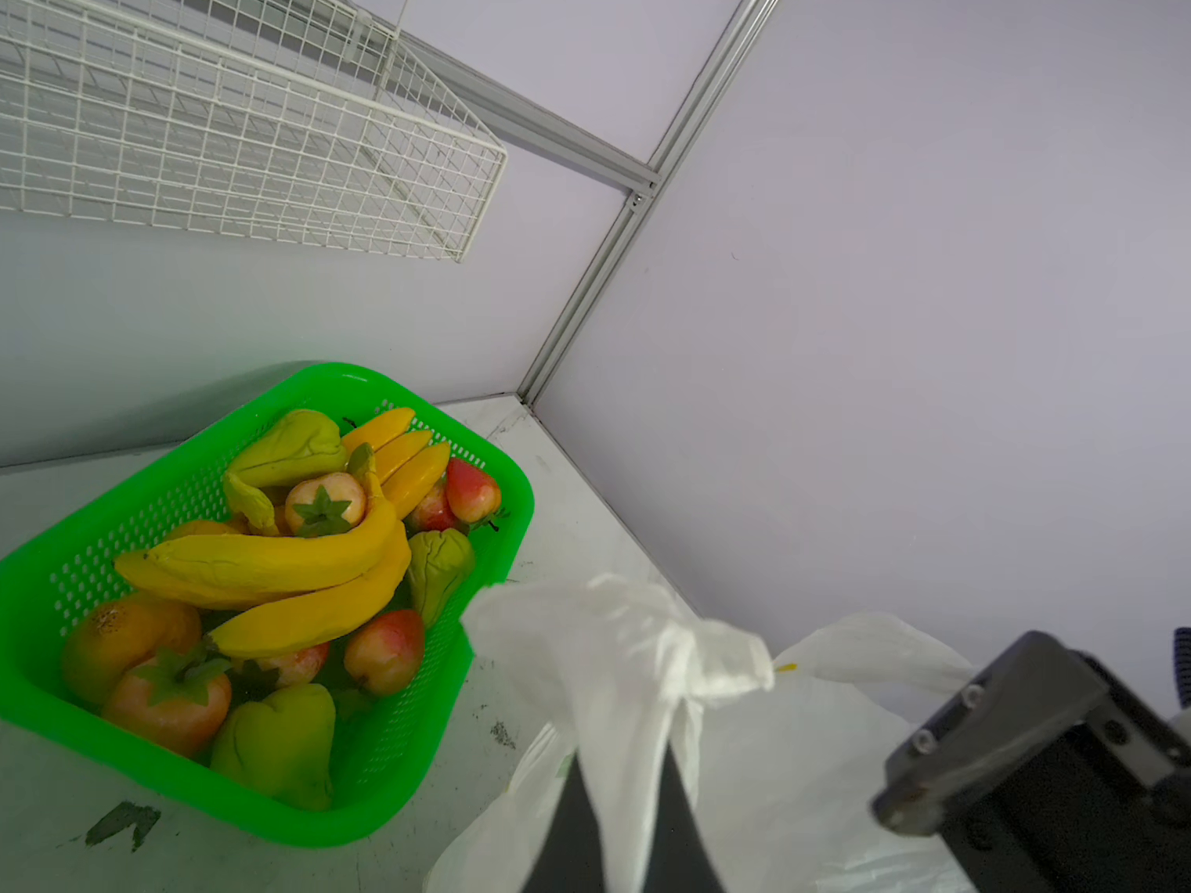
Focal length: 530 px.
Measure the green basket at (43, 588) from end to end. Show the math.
Actual size ≈ 36.5 cm
Edge pixels: (148, 786), (349, 364)
Apparent size = √((349 − 148)² + (786 − 364)²) = 467 px
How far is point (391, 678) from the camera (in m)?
0.423
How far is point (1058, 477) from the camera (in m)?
0.591
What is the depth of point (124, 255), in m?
0.392
